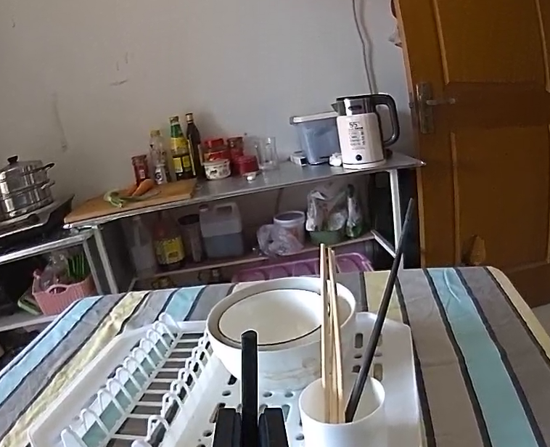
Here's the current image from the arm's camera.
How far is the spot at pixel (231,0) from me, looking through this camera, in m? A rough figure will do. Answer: Close to 1.68 m.
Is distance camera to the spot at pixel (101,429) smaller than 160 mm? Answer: no
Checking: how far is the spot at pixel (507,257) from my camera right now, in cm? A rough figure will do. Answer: Its depth is about 171 cm.
